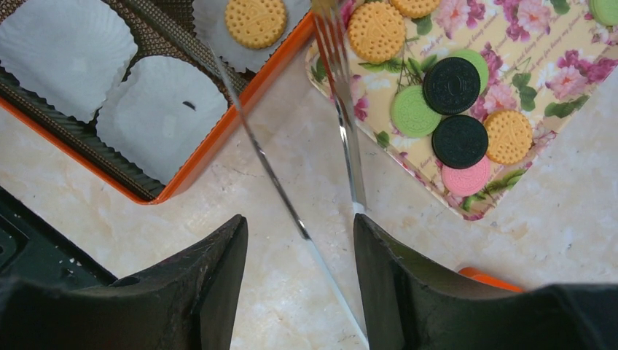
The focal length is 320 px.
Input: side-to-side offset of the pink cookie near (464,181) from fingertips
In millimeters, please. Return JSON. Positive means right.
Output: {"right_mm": 143}
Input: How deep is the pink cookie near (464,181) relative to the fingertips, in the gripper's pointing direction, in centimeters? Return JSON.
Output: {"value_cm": 9.7}
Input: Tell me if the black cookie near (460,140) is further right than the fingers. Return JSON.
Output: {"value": true}
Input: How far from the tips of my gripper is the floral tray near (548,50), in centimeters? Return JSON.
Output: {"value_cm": 29.1}
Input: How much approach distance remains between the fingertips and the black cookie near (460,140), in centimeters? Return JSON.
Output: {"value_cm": 11.4}
